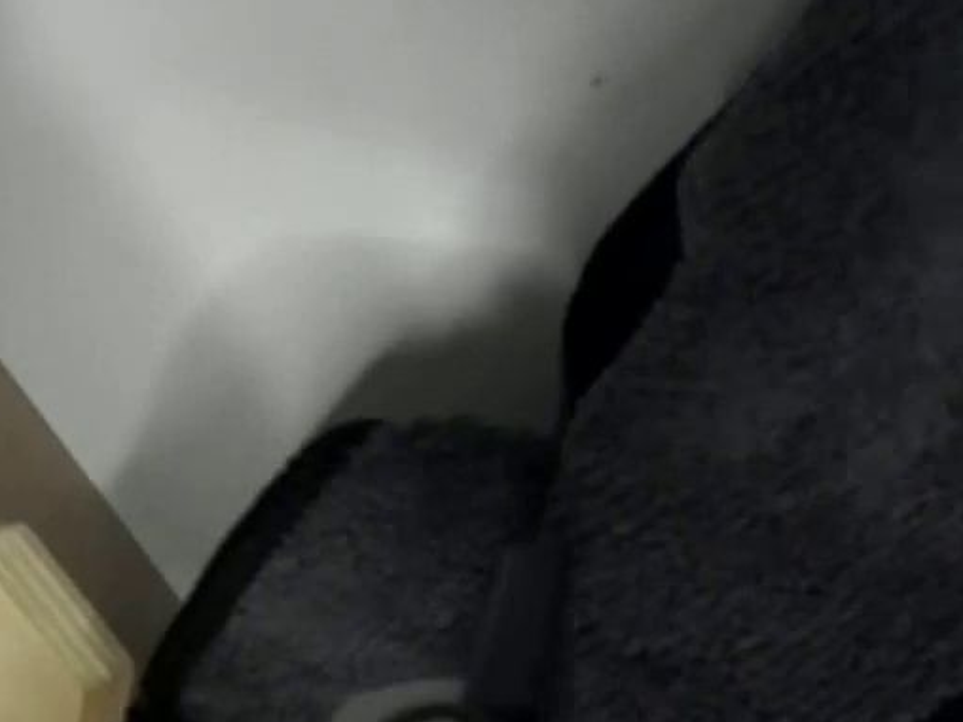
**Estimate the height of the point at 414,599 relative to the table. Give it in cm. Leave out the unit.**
4.1

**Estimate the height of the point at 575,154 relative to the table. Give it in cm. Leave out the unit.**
0.0

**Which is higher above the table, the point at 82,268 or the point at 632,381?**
point at 632,381

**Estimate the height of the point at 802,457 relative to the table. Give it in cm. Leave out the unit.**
4.2

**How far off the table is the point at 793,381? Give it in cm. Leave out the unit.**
4.2

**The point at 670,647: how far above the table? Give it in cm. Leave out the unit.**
5.2

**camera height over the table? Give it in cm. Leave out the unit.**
20.9

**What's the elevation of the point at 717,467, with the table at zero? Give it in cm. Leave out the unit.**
4.5

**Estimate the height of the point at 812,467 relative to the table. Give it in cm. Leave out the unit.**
4.2

